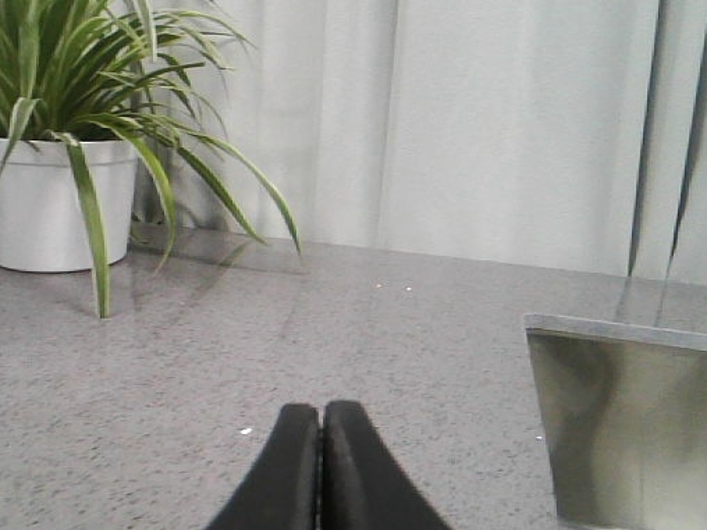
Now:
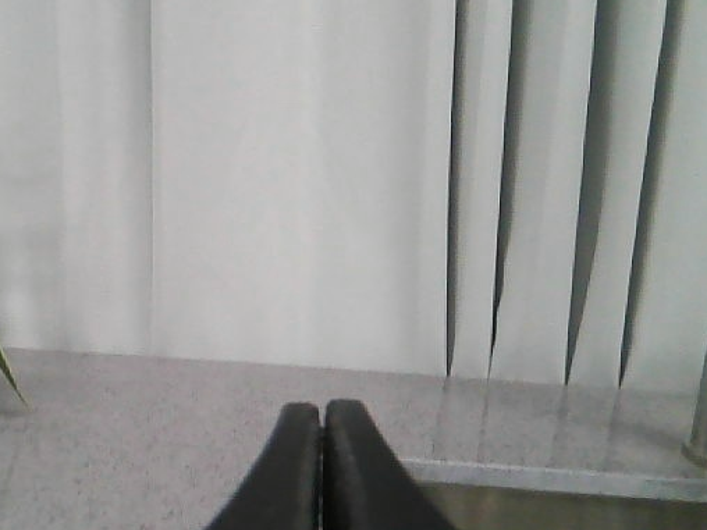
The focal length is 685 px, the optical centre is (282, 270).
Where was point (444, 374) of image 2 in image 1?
[626, 274]
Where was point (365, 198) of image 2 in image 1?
[566, 124]
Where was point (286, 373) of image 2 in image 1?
[488, 266]
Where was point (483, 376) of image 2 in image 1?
[662, 277]
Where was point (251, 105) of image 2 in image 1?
[474, 47]
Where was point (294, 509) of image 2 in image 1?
on the gripper
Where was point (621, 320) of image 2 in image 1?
out of view
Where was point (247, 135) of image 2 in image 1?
[469, 72]
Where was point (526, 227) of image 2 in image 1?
out of view
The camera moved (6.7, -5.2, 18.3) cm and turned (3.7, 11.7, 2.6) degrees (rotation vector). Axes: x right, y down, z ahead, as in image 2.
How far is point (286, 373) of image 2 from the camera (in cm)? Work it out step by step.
Match in image 1: (488, 266)
Lens distortion: small
With the camera's turn undone = (488, 266) rotated by (-3.7, -11.7, -2.6) degrees = (343, 304)
Shift in y = 304 − 373 = -69 px
Pixels from centre = 304 − 270 = 34 px
Depth = (focal length × move down − pixels from centre × move ahead) ÷ shift = (685 × (-5.2) − 34 × 18.3) ÷ (-69) = (-3562 − 622.2) ÷ (-69) = -4184.2 ÷ (-69) = 60.6 cm
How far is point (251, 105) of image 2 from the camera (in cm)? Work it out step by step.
Match in image 1: (474, 47)
Lens distortion: small
With the camera's turn undone = (474, 47) rotated by (-3.7, -11.7, -2.6) degrees = (319, 97)
Shift in x = 319 − 251 = 68 px
Pixels from centre = 319 − 282 = 37 px
Depth = (focal length × move right − pixels from centre × move ahead) ÷ shift = (685 × 6.7 − 37 × 18.3) ÷ 68 = (4589.5 − 677.1) ÷ 68 = 3912.4 ÷ 68 = 57.5 cm
